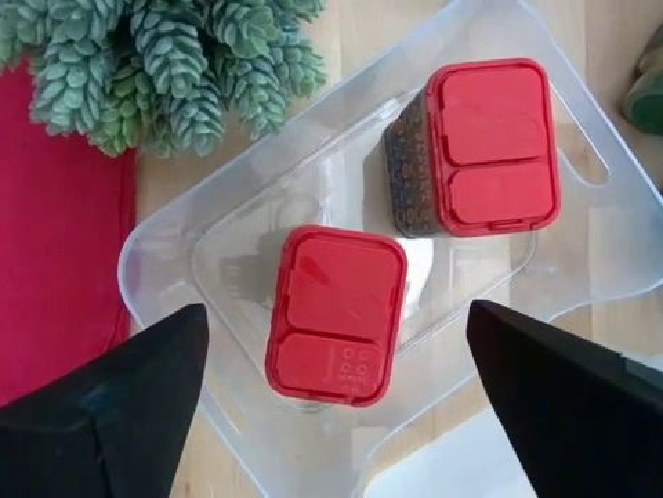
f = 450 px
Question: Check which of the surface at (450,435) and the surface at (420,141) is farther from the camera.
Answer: The surface at (450,435)

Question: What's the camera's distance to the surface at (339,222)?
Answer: 259 millimetres

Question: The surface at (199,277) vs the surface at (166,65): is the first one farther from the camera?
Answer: Yep

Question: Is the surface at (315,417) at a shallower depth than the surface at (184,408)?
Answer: Nope

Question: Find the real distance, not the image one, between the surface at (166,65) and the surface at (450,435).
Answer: 248 millimetres

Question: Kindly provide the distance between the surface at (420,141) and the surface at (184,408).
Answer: 148 millimetres

